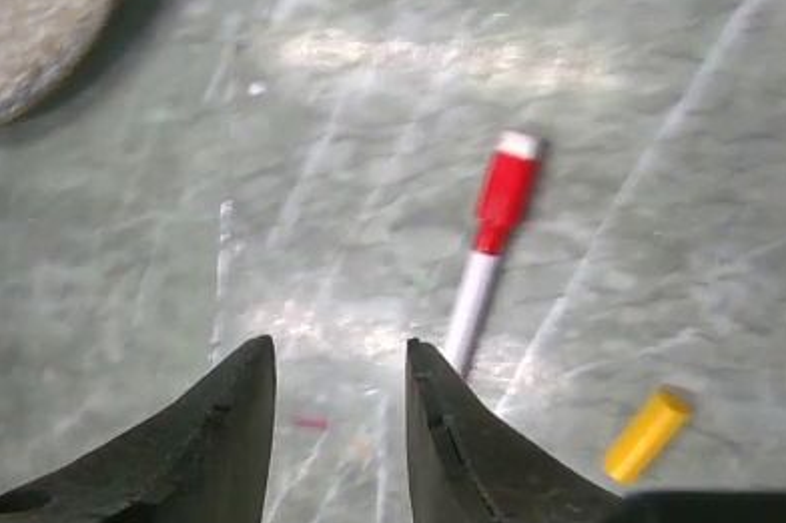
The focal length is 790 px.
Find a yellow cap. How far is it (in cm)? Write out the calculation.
Location: (666, 411)
Edge pixels: (610, 476), (679, 397)
Span in pixels = √((679 − 610)² + (476 − 397)²) = 105 px
True span ≈ 3.3 cm
Depth = focal length × true span / span in pixels = 790 × 3.3 / 105 = 24.8 cm
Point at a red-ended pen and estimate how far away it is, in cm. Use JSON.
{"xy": [506, 187], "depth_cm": 25.2}
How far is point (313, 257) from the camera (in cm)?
29.9
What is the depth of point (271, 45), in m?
0.30
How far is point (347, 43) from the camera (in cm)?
28.4
